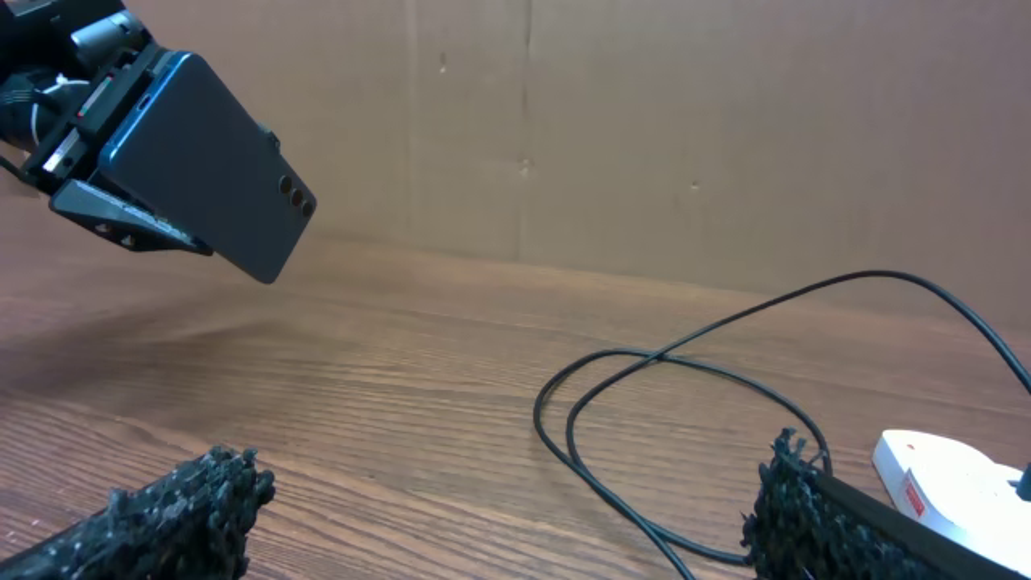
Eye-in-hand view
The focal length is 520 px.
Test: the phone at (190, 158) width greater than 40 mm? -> Yep.
